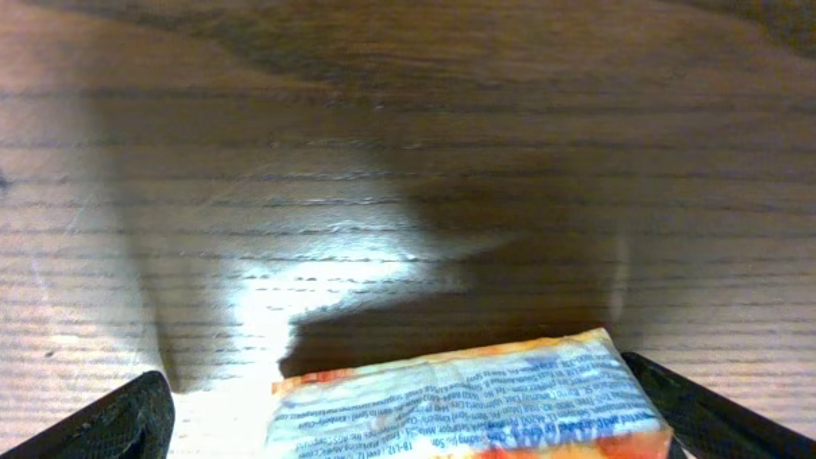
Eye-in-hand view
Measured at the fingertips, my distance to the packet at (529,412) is 3.2 centimetres.
